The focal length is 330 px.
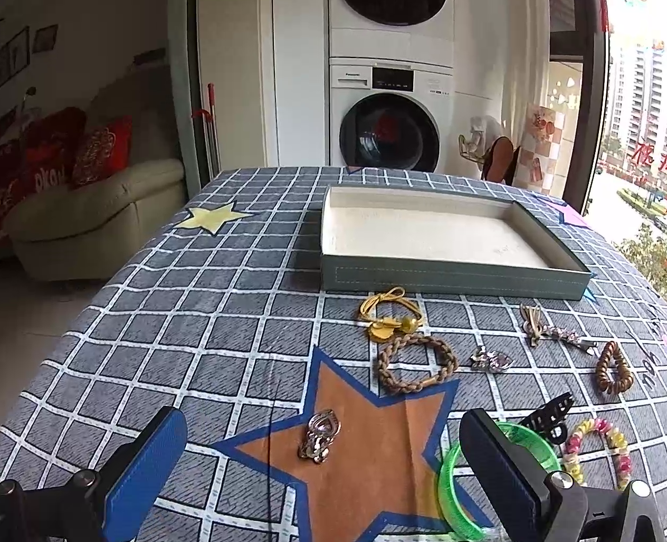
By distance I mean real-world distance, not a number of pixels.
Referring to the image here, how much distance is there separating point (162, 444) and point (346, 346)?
16.3 cm

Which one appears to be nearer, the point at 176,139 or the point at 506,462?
the point at 506,462

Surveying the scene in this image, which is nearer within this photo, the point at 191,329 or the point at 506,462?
the point at 506,462

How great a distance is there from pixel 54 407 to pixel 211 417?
0.14 meters

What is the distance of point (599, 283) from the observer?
0.32 m

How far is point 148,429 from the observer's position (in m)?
0.08

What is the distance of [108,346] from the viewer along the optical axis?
8.84 inches

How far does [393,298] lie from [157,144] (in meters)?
1.56

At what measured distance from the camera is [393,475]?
0.480 ft

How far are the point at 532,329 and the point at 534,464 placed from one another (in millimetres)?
213

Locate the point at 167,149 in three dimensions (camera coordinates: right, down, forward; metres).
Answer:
(-0.781, -0.613, 1.350)

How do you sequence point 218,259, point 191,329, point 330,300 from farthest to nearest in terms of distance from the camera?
1. point 218,259
2. point 330,300
3. point 191,329

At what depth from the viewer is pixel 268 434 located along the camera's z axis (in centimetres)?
16.8

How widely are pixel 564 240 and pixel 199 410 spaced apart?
530 millimetres

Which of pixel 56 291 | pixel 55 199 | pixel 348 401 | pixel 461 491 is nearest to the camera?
pixel 461 491

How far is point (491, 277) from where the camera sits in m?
0.28

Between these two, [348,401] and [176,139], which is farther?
[176,139]

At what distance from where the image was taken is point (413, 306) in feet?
0.88

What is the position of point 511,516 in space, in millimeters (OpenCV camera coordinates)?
(48, 61, 57)

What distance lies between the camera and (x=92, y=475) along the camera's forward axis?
5.3cm

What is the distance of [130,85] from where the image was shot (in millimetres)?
1419

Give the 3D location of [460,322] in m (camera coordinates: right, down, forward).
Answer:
(0.106, 0.040, 0.255)

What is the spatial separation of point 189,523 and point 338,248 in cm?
29.3
